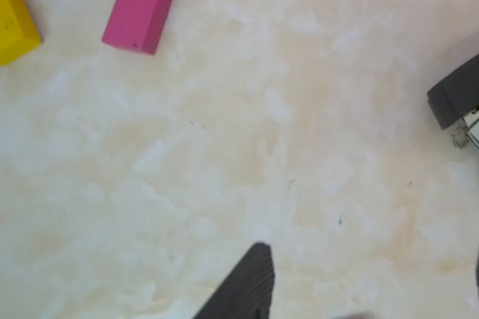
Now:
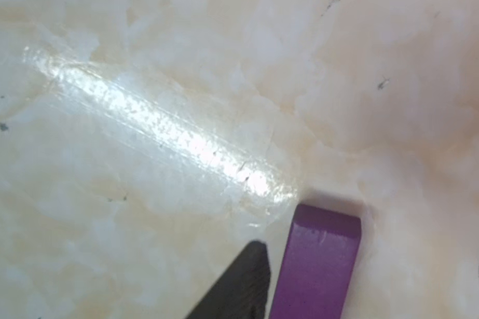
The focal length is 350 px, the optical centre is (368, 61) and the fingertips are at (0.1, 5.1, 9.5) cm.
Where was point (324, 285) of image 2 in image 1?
out of view
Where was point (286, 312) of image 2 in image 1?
out of view
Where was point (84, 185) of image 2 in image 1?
out of view
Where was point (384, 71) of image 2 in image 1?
[338, 211]
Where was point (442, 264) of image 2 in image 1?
out of view
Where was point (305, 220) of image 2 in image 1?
out of view
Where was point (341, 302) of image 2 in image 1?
out of view
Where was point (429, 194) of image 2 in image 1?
[404, 281]
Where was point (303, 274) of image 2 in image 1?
out of view
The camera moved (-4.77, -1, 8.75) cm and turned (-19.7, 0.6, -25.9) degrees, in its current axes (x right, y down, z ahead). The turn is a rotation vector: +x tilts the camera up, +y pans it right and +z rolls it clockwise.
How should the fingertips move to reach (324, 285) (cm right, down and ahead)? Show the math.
Match in image 1: out of view, so can't triangulate
Depth by eye ~ 14.3 cm
Right of the camera ~ -1.8 cm
Down from the camera ~ 8.6 cm
Offset = (right, down, depth) - fingertips = (-1.8, 8.6, 14.3) - (0.1, 5.1, 9.5) = (-1.9, 3.5, 4.8) cm
Between the fingers? no
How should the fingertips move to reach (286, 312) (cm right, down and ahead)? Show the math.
Match in image 1: out of view, so can't triangulate
Depth by eye ~ 14.3 cm
Right of the camera ~ -3.4 cm
Down from the camera ~ 9.6 cm
Offset = (right, down, depth) - fingertips = (-3.4, 9.6, 14.3) - (0.1, 5.1, 9.5) = (-3.5, 4.5, 4.8) cm
Between the fingers? no
